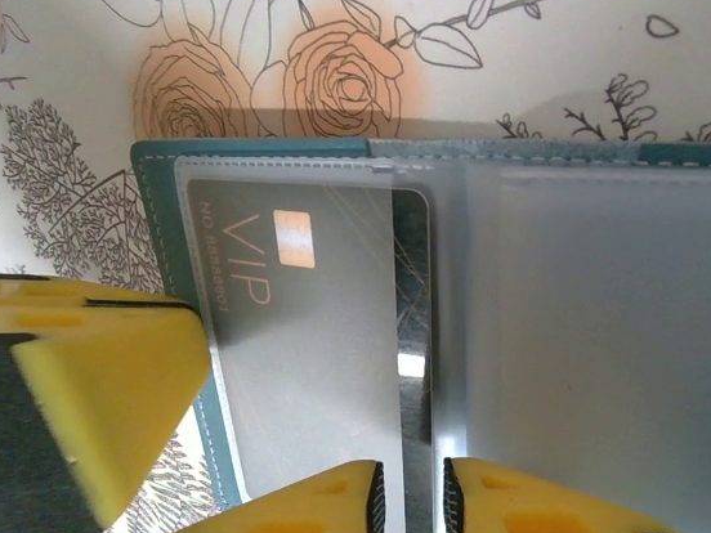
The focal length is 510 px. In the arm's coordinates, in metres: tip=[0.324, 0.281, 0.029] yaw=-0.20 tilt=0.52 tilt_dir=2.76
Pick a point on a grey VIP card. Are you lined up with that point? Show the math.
Grey VIP card: pixel (314, 271)
Where the gripper would land: (433, 457)
Error right in the picture ≈ -0.024 m
Error up in the picture ≈ 0.036 m
Picture right, in the arm's axes = (cos(yaw), sin(yaw)) = (cos(-0.20), sin(-0.20)) = (0.980, -0.199)
Picture up, in the arm's axes = (-sin(yaw), cos(yaw)) = (0.199, 0.980)
Move = error right × picture right + error up × picture up = -0.024 × (0.980, -0.199) + 0.036 × (0.199, 0.980) = (-0.016, 0.040) m
Target = tip + move = (0.324, 0.281) + (-0.016, 0.040) = (0.308, 0.321) m
Distance to move = √((-0.016)² + 0.040²) = 0.043 m
Lined up (within 0.02 m)? 0.043 ≥ 0.02, so no
